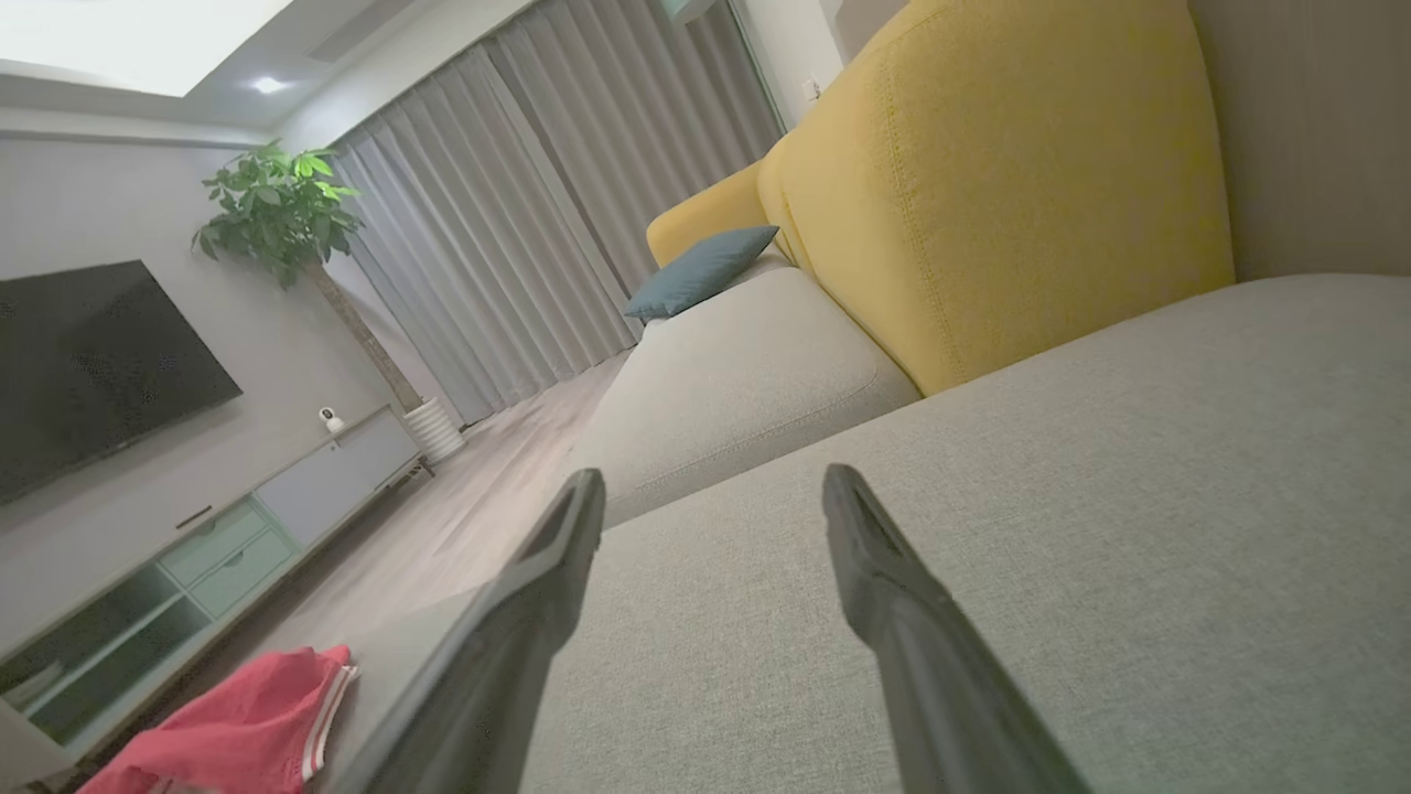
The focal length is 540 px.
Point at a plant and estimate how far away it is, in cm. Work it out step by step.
Location: (287, 224)
Edges: (207, 254), (331, 182)
Span in the image = sqrt((331 - 207)**2 + (254 - 182)**2) = 143 px
True span ~ 74.7 cm
Distance from the camera = focal length * true span / span in the image = 540 * 74.7 / 143 = 282.1 cm
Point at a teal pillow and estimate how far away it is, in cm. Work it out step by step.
Location: (728, 251)
Edges: (639, 318), (764, 226)
Span in the image = sqrt((764 - 639)**2 + (318 - 226)**2) = 155 px
True span ~ 51.4 cm
Distance from the camera = focal length * true span / span in the image = 540 * 51.4 / 155 = 179.1 cm
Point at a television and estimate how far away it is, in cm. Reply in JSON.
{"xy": [110, 371], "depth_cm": 209.3}
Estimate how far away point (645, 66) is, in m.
3.27
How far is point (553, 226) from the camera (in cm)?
364.9
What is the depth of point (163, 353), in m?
2.32
